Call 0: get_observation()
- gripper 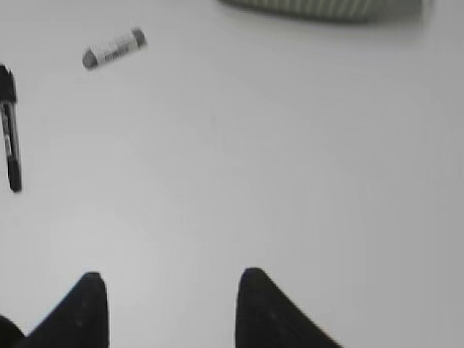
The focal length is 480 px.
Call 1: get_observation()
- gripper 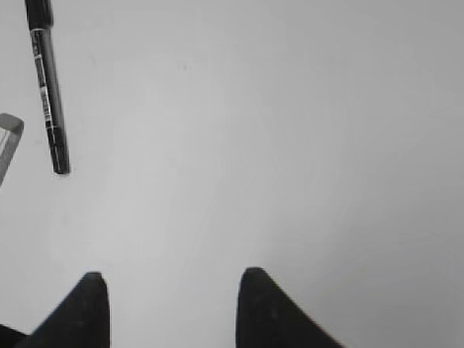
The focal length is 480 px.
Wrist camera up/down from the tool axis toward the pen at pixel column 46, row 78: Up
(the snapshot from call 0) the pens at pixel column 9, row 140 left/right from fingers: Left: 5.3 in
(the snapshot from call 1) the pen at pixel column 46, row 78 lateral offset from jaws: Left: 2.9 in
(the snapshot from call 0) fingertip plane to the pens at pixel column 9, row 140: 11.9 in
